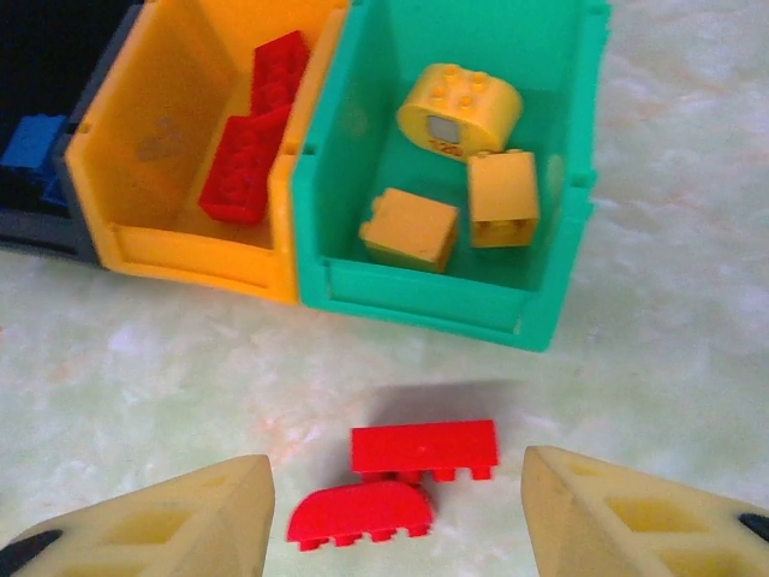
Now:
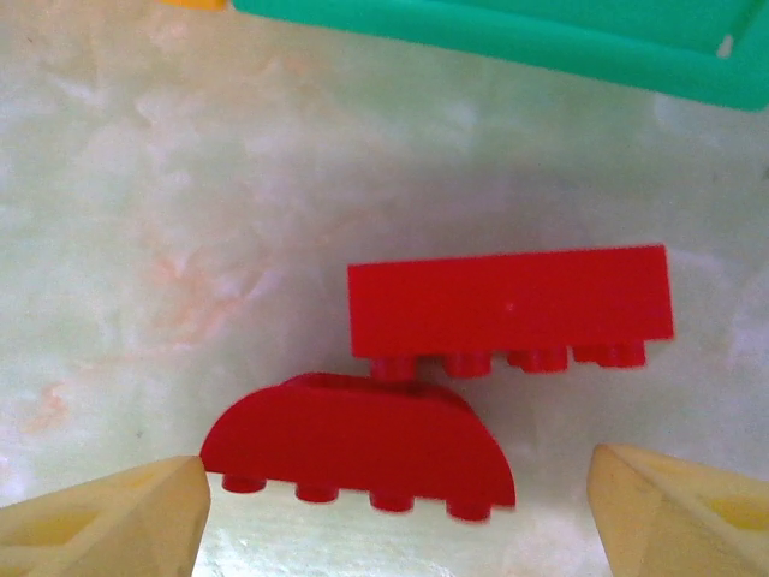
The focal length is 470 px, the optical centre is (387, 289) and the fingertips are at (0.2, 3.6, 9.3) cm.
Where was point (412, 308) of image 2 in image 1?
[379, 449]
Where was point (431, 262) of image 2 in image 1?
[388, 428]
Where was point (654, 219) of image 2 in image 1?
[518, 400]
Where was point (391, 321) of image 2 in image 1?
[369, 455]
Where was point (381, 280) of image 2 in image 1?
[365, 436]
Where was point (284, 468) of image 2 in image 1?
[326, 530]
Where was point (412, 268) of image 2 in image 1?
[379, 431]
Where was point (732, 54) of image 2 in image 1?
[520, 333]
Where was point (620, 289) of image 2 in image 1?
[474, 441]
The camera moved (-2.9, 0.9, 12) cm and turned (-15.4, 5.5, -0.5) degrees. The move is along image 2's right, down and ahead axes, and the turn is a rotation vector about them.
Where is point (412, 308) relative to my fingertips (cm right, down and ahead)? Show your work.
In image 1: (379, 449)
Lens distortion: small
Corrected for the turn = (379, 449) rotated by (15.4, -5.5, 0.5) degrees = (334, 317)
Shift in x = 334 - 412 = -78 px
Pixels from centre = 334 - 387 = -53 px
Depth = (focal length * move right - pixels from centre * move ahead) / shift = (470 * (-2.9) - (-53) * 12) / (-78) = (-1363 - (-636)) / (-78) = -727 / (-78) = 9.3 cm
Right of the camera = (x - centre x) * depth / focal length = (412 - 387) * 9.3 / 470 = 0.5 cm
Down from the camera = (y - centre y) * depth / focal length = (308 - 289) * 9.3 / 470 = 0.4 cm
Offset = (right, down, depth) - fingertips = (0.5, 0.4, 9.3) - (0.2, 3.6, 9.3) = (0.3, -3.2, 0.0) cm
Is that point where the fingertips would close? no
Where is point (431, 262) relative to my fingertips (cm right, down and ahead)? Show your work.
In image 1: (388, 428)
Lens distortion: small
Corrected for the turn = (388, 428) rotated by (15.4, -5.5, 0.5) degrees = (343, 298)
Shift in x = 343 - 431 = -88 px
Pixels from centre = 343 - 387 = -44 px
Depth = (focal length * move right - pixels from centre * move ahead) / shift = (470 * (-2.9) - (-44) * 12) / (-88) = (-1363 - (-528)) / (-88) = -835 / (-88) = 9.5 cm
Right of the camera = (x - centre x) * depth / focal length = (431 - 387) * 9.5 / 470 = 0.9 cm
Down from the camera = (y - centre y) * depth / focal length = (262 - 289) * 9.5 / 470 = -0.5 cm
Offset = (right, down, depth) - fingertips = (0.9, -0.5, 9.5) - (0.2, 3.6, 9.3) = (0.7, -4.1, 0.2) cm
Is that point where the fingertips would close? no
